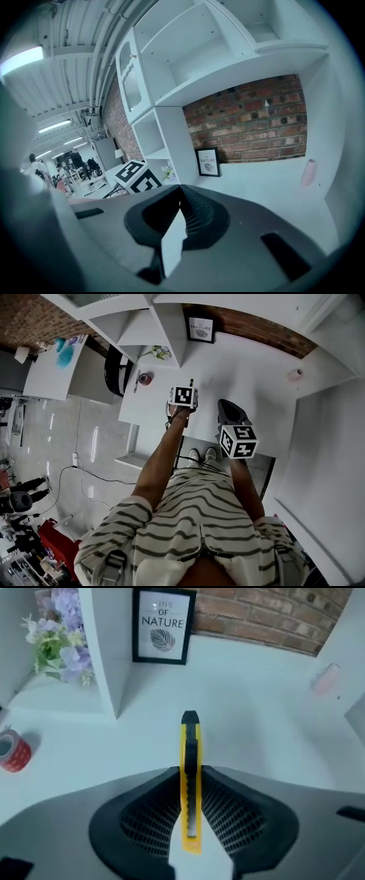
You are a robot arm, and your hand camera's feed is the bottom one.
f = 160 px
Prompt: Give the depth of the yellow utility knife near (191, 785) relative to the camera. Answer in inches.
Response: 5.0 inches.

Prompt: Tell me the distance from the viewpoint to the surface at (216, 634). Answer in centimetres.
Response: 43.4 centimetres.

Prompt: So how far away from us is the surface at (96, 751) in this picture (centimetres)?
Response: 25.9 centimetres.

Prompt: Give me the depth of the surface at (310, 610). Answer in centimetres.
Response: 33.9 centimetres.

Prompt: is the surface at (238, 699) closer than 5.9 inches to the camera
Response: No.

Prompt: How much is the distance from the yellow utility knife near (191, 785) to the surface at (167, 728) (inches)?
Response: 7.3 inches.

